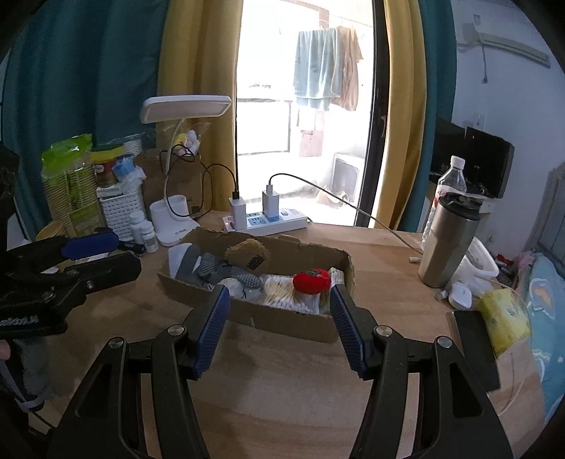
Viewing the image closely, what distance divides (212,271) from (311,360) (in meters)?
0.18

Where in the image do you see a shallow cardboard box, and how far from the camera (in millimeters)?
(282,320), 239 millimeters

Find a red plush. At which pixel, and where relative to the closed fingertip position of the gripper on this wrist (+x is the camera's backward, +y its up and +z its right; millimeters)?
(312, 281), offset (-134, -27, 40)

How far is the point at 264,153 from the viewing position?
1.97 metres

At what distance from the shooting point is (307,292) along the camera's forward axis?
26.3 centimetres

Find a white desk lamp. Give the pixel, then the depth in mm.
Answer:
(172, 226), 457 mm

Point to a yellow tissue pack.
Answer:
[505, 317]

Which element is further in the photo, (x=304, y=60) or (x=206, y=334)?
(x=304, y=60)

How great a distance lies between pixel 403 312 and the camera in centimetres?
28.9

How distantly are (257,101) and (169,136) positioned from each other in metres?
1.56

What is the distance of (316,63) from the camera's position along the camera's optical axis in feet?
4.29

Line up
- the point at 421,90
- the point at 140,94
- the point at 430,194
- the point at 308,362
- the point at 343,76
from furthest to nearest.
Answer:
the point at 343,76 > the point at 430,194 > the point at 421,90 > the point at 140,94 > the point at 308,362

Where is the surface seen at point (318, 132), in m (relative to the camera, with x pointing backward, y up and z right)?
(-1.686, 0.831, 0.332)

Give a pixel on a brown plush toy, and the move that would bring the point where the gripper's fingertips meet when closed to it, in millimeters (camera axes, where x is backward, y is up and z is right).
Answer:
(248,251), offset (-185, 6, -46)

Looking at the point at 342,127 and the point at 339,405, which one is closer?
the point at 339,405

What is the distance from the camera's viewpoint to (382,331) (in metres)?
0.07

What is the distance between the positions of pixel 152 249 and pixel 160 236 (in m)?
0.04

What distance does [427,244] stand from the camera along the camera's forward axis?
0.33 m

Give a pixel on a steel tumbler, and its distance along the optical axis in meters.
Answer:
(448, 240), 0.277 meters

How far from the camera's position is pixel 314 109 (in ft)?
5.11

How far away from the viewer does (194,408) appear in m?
0.17

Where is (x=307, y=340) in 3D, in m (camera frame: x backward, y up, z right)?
(-0.259, -0.145, 0.037)

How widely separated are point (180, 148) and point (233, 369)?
467 millimetres
